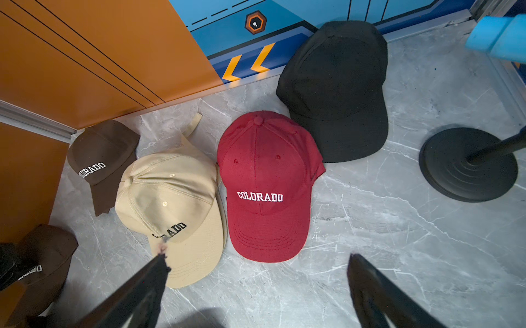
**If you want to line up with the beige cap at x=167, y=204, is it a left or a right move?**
For the beige cap at x=167, y=204, it's left.

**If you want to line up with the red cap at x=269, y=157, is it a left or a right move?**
For the red cap at x=269, y=157, it's right.

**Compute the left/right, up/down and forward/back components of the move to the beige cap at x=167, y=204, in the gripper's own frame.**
Move the gripper 16.7cm left, 13.0cm down and 20.4cm forward.

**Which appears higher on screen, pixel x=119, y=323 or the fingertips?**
In the image, the fingertips appear higher than pixel x=119, y=323.

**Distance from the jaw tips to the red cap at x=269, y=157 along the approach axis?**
Approximately 19.3cm.

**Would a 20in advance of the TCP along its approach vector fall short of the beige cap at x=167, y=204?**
No.

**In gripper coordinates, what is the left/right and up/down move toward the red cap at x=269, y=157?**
The sideways and vertical offset from the gripper's axis to the red cap at x=269, y=157 is 1.7cm right and 3.6cm down.

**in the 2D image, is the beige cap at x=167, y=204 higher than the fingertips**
Yes.

